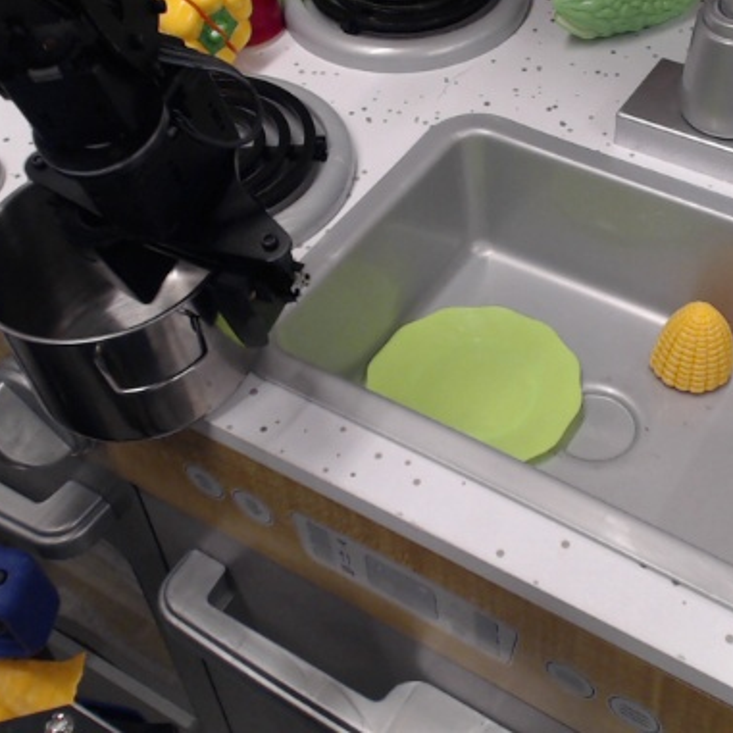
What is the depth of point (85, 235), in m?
0.402
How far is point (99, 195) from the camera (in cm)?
36.9
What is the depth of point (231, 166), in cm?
38.8
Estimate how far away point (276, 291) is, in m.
0.391
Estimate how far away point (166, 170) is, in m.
0.361
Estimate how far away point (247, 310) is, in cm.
39.3
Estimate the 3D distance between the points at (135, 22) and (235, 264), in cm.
9.2
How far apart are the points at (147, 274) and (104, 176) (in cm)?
10.4
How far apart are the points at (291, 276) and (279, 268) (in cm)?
0.8
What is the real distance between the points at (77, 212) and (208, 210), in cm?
5.6
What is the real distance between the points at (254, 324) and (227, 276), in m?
0.026
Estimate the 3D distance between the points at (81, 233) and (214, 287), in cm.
5.5
